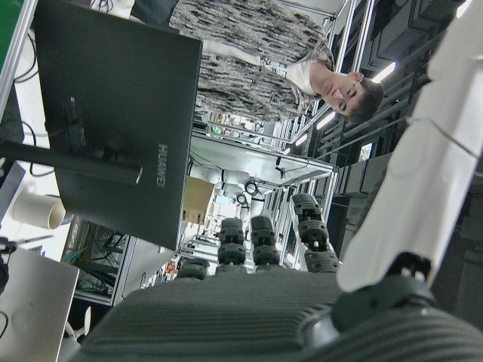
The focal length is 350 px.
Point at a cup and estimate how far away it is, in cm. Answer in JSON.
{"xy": [38, 210], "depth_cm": 87.8}
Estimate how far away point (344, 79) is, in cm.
142.8
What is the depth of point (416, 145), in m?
0.094
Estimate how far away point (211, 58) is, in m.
1.408
